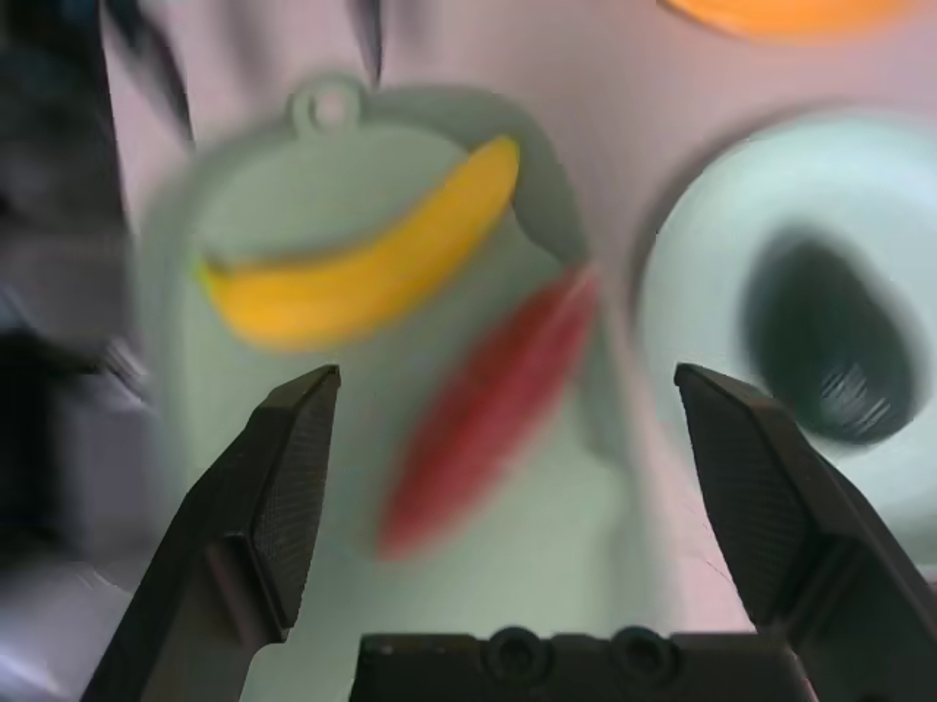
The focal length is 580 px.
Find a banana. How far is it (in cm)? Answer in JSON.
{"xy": [295, 306], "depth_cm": 25.2}
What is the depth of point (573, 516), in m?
0.249
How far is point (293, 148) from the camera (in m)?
0.281
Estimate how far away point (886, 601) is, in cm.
6.8
